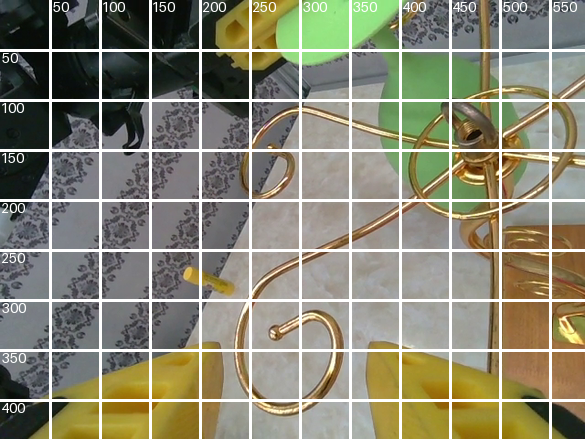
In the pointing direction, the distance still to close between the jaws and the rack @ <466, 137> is 6.5 cm.
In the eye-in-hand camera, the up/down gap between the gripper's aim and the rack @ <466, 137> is 4.3 cm up.
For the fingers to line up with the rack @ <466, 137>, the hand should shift 6.4 cm to the right.
